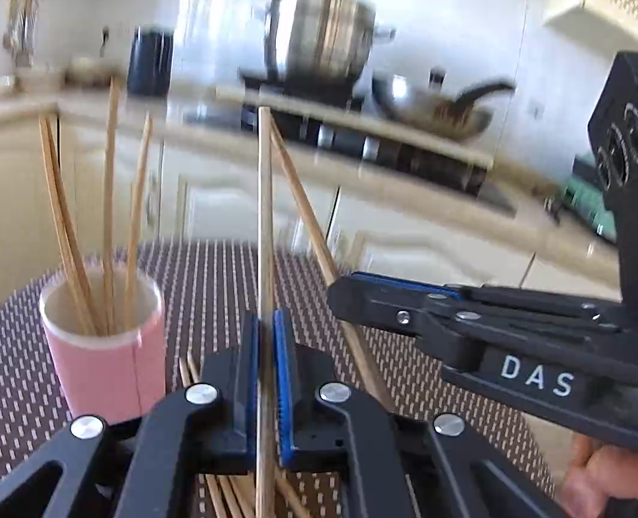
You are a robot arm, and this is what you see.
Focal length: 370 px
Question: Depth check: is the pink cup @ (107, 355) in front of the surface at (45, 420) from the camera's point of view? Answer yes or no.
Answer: Yes

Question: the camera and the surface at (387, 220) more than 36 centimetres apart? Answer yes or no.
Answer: Yes

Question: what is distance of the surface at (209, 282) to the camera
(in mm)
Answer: 424

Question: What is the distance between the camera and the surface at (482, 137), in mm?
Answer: 1078

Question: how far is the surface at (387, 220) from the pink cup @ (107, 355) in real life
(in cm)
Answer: 57.7

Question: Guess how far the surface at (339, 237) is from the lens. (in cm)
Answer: 72.8

